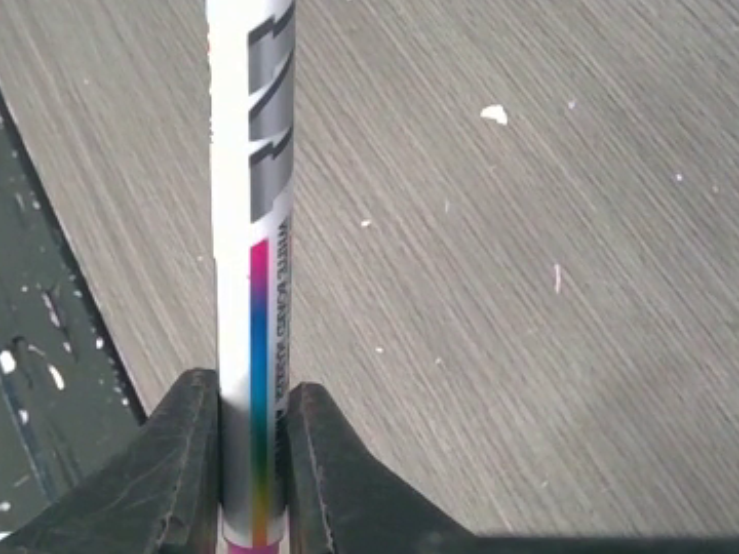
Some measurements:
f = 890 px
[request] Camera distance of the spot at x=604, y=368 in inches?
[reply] Around 12.0 inches.
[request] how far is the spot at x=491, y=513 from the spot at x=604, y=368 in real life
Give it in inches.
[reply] Somewhere around 2.5 inches.
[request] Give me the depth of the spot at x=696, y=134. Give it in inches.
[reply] Roughly 12.0 inches from the viewpoint.
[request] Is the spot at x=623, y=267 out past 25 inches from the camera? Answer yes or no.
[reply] No.
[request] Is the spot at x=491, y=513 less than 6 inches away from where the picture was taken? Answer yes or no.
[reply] No.
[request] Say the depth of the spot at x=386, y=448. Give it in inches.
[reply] About 13.1 inches from the camera.
